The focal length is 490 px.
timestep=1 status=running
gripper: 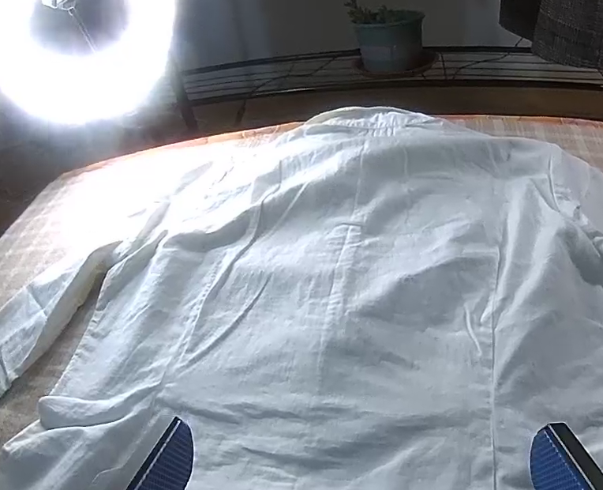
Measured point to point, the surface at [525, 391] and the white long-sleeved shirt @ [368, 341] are 4.3 inches apart.
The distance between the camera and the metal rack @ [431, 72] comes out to 36.9 inches.
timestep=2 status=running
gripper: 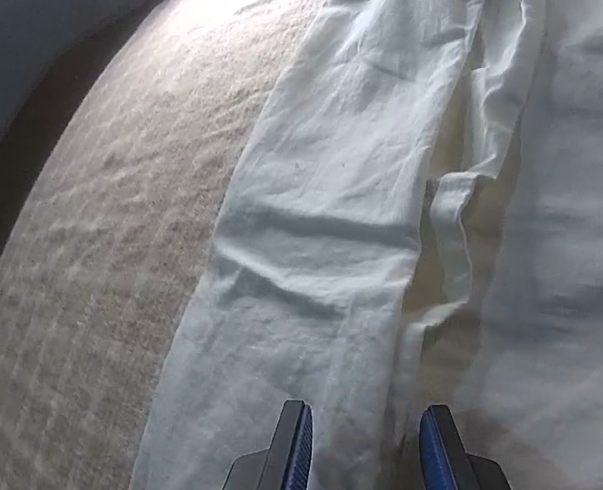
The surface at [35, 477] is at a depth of 9.5 inches.
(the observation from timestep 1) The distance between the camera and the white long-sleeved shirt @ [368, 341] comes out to 12.4 inches.
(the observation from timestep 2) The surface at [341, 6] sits 10.2 inches from the camera.
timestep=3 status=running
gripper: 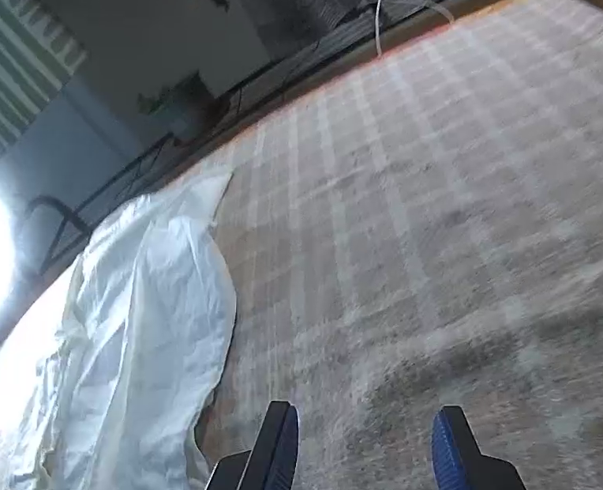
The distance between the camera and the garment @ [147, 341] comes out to 16.7 inches.
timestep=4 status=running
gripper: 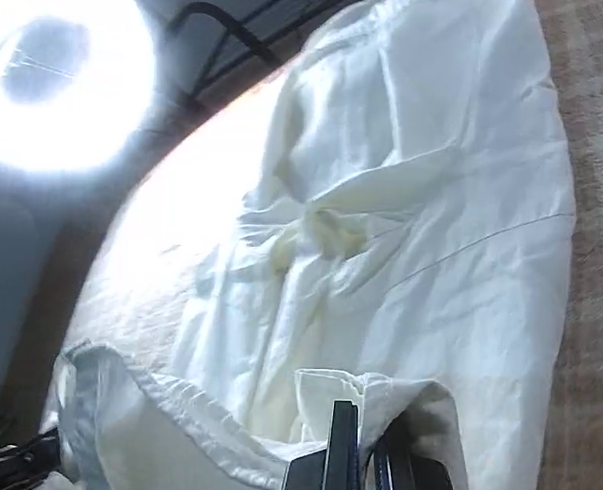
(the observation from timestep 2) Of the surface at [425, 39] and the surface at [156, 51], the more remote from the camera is the surface at [156, 51].
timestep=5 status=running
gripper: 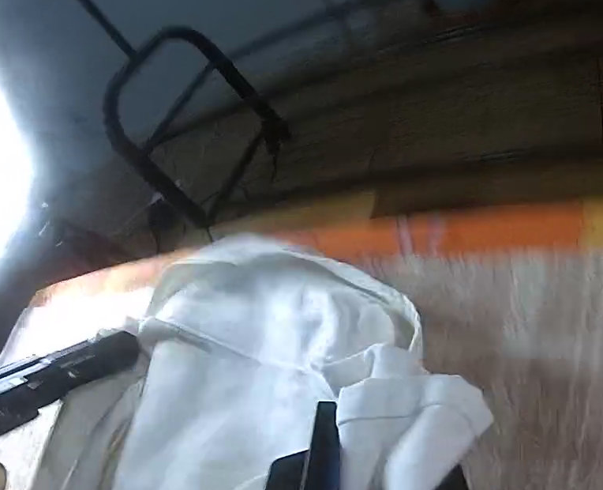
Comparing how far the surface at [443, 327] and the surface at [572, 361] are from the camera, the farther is the surface at [443, 327].
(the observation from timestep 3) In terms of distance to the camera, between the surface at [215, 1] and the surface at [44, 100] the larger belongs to the surface at [44, 100].
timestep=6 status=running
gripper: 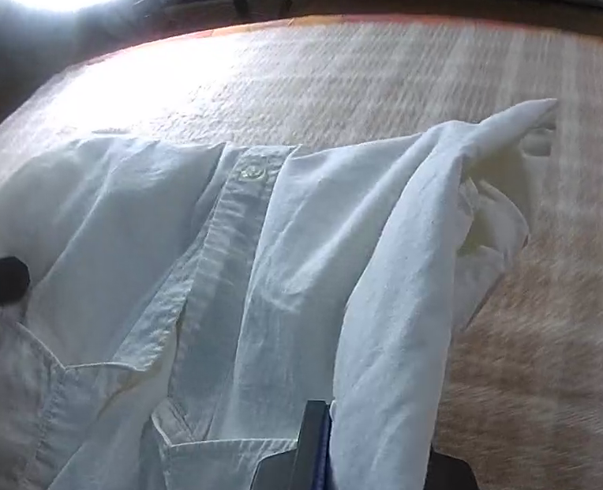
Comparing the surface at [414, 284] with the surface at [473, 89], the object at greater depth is the surface at [473, 89].
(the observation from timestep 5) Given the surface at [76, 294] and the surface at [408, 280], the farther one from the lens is the surface at [76, 294].
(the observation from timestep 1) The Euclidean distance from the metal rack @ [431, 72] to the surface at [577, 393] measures 32.8 inches.
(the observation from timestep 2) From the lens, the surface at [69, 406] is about 9.8 inches away.
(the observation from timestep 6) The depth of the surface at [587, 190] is 10.2 inches.
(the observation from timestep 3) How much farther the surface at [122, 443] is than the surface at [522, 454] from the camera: 6.2 inches.
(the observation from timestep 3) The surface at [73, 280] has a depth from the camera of 24.9 inches.
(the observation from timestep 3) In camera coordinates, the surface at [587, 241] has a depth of 9.9 inches.
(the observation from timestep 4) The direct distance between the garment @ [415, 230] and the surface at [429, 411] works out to 5.2 inches.
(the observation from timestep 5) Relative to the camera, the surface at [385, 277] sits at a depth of 7.1 inches.
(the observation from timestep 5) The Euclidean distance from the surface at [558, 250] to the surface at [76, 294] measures 15.7 inches.
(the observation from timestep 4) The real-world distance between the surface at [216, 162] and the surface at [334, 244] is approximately 10.4 inches.
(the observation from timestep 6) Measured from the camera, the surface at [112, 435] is 6.5 inches away.
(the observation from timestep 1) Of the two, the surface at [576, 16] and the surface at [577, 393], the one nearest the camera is the surface at [577, 393].
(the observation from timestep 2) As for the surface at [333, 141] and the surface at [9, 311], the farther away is the surface at [9, 311].
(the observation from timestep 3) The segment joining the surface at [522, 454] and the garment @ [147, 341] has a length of 13.2 inches.
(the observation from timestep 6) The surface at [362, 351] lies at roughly 3.9 inches from the camera.
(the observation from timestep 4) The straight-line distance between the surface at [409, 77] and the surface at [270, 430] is 8.5 inches.
